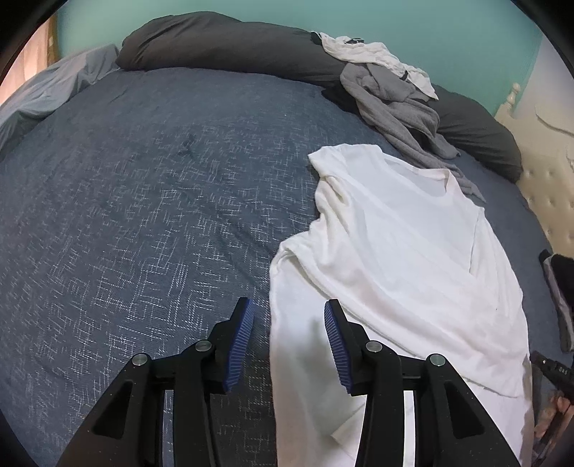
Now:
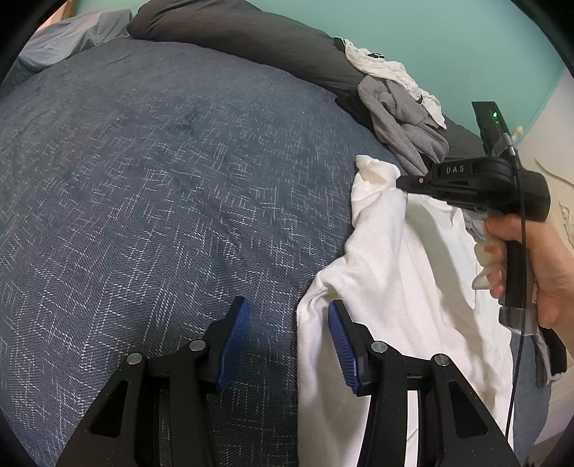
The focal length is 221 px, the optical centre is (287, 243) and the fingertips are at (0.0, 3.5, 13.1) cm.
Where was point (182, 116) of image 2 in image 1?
[181, 143]
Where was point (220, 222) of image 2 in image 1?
[216, 217]
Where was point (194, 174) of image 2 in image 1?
[195, 188]
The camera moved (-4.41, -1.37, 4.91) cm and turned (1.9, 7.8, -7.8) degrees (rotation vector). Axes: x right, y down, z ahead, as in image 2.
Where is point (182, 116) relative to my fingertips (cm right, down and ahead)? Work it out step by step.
Same point in image 1: (181, 143)
Lens distortion: too large to triangulate
Depth by eye: about 17.5 cm
Right of the camera: about -10.5 cm
Down from the camera: about -12.6 cm
From the fingertips = (right, down, depth) - fingertips = (-10.5, -12.6, 17.5) - (0.0, 3.5, 13.1) = (-10.5, -16.1, 4.4) cm
Would closing now pinch that exact spot? no
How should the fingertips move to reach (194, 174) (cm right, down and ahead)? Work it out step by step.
Same point in image 1: (195, 188)
Lens distortion: large, but it mostly cancels out here
Without the rotation = (195, 188) rotated by (-1.9, -7.8, 7.8) degrees = (167, 178)
Disparity in x = 167 - 194 = -27 px
Pixels from centre = 167 - 287 = -120 px
Depth = (focal length * move right - pixels from centre * move ahead) / disparity = (221 * (-4.41) - (-120) * 4.91) / (-27) = (-974.61 - (-589.2)) / (-27) = -385.41 / (-27) = 14.3 cm
Right of the camera: about -6.7 cm
Down from the camera: about -4.9 cm
From the fingertips = (right, down, depth) - fingertips = (-6.7, -4.9, 14.3) - (0.0, 3.5, 13.1) = (-6.7, -8.4, 1.2) cm
Would closing now pinch that exact spot? no
